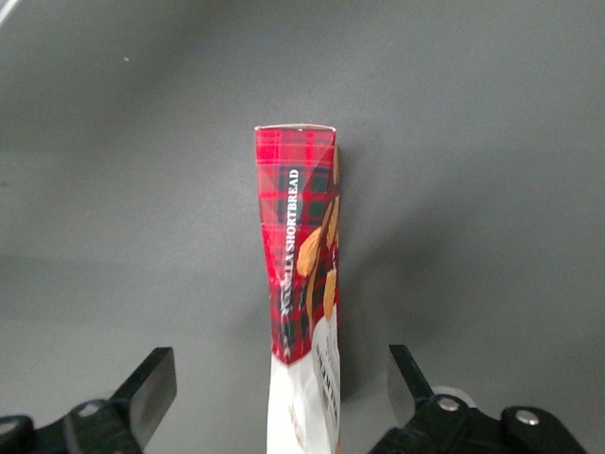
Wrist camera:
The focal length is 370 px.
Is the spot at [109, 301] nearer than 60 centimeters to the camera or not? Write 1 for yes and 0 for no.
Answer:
1
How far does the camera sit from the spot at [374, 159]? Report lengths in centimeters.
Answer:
28.7 centimeters
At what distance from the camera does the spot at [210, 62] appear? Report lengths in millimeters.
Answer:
287 millimeters
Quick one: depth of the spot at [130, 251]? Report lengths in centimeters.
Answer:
30.9 centimeters
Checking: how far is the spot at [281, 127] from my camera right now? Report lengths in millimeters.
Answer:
193 millimeters
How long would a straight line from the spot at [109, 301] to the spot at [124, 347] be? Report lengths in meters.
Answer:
0.043 meters
